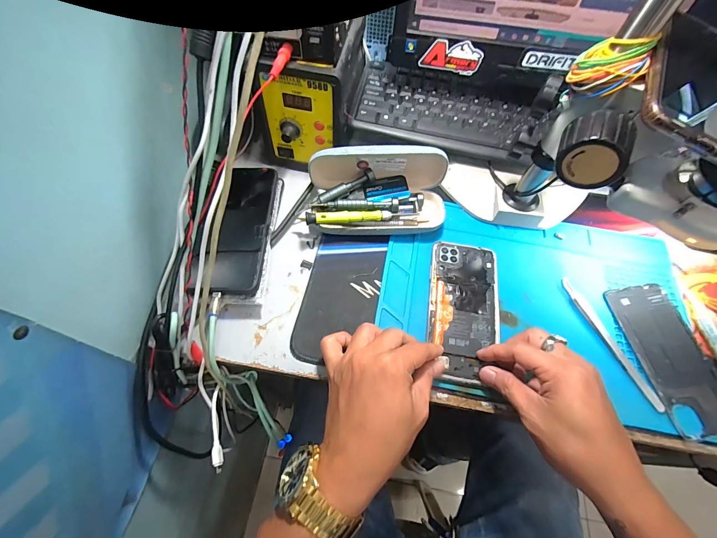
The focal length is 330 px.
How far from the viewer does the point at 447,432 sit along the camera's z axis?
71.5cm

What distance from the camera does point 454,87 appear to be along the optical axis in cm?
44.6

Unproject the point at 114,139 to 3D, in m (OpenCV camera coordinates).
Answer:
(-0.198, -0.105, 0.265)

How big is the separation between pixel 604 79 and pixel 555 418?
260 mm

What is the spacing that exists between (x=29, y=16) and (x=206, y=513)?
2.165 ft

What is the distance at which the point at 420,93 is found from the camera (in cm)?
43.3

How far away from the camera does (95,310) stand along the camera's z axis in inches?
10.61

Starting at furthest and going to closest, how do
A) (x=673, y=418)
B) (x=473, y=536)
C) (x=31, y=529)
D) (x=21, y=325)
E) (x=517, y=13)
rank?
(x=473, y=536)
(x=517, y=13)
(x=673, y=418)
(x=31, y=529)
(x=21, y=325)

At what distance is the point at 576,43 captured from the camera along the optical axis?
35.4cm

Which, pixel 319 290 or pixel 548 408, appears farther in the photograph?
pixel 319 290

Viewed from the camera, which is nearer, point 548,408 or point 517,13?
point 548,408

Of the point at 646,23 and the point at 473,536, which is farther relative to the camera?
the point at 473,536

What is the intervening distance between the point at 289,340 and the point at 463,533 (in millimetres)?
344

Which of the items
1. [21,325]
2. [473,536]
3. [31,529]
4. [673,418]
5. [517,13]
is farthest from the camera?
[473,536]

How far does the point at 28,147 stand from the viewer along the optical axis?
0.668 feet

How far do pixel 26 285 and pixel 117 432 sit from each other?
181 millimetres

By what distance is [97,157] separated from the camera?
0.828ft

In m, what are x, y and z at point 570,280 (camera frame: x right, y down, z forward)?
(0.243, 0.013, 0.374)

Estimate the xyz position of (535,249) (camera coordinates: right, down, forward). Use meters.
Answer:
(0.215, -0.024, 0.394)

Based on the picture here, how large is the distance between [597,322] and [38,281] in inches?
19.48

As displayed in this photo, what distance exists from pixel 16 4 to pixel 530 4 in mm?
421

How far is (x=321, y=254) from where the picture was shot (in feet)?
1.265

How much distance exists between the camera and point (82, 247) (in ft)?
0.827
